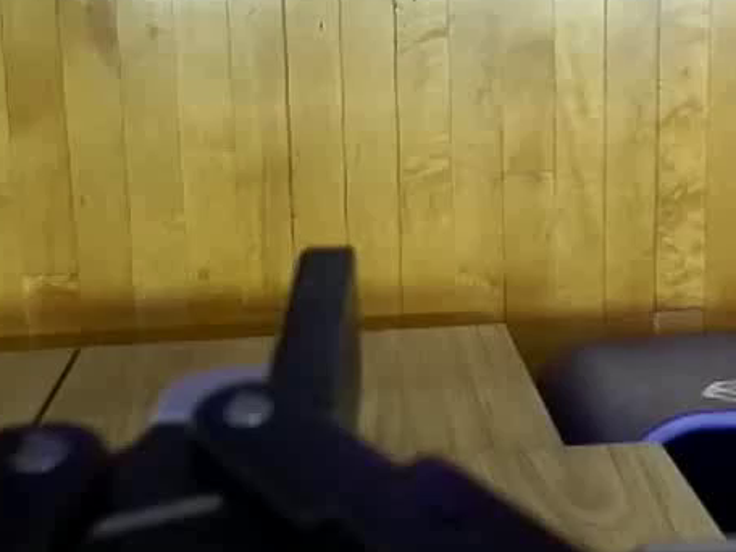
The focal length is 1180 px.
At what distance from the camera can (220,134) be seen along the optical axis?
128.8cm

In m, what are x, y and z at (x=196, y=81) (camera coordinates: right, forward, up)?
(-0.183, 1.270, 0.209)

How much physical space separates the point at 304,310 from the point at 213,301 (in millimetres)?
1215

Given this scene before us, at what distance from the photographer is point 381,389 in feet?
3.569

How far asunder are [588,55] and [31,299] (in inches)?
26.26

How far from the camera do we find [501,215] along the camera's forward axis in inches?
52.79

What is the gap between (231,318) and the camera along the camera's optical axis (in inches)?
53.22

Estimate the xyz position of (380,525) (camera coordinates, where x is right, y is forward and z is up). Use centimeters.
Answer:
(0.1, 9.4, -1.9)

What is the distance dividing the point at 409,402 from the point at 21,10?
58.5 centimetres

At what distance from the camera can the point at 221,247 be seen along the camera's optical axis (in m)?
1.326

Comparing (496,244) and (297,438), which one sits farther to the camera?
(496,244)

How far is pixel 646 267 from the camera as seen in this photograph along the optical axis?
1.371 meters

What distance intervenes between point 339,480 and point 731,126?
4.280 feet

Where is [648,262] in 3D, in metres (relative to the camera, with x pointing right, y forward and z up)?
(0.328, 1.370, 0.016)

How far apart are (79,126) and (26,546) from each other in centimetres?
122.0

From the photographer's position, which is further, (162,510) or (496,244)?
(496,244)

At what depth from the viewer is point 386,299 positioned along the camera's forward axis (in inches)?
53.63

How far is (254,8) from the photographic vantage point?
1251 millimetres

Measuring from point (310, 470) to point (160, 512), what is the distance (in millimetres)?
17

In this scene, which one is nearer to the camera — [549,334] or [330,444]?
[330,444]

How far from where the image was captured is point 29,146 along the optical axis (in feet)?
4.190
